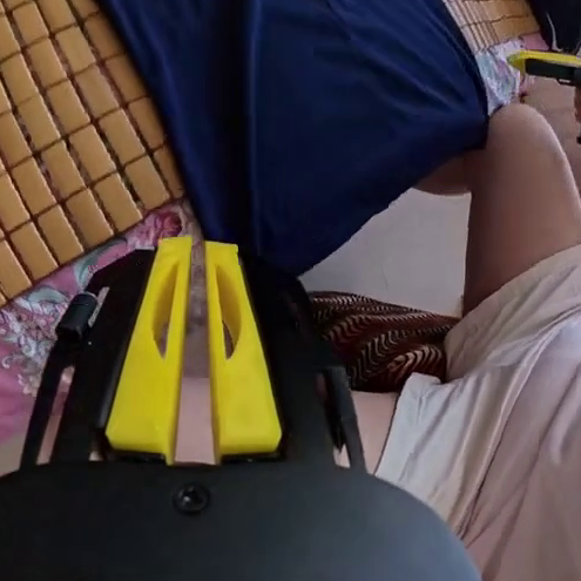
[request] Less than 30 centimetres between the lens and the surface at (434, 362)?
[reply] no
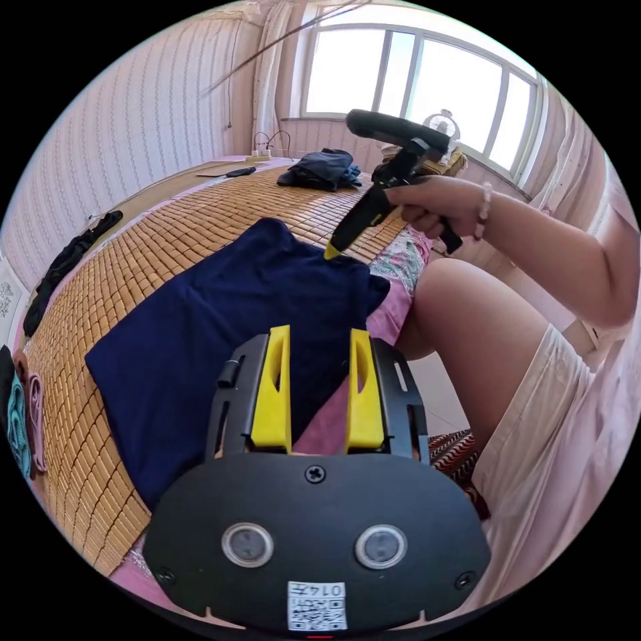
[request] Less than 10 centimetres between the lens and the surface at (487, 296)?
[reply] no
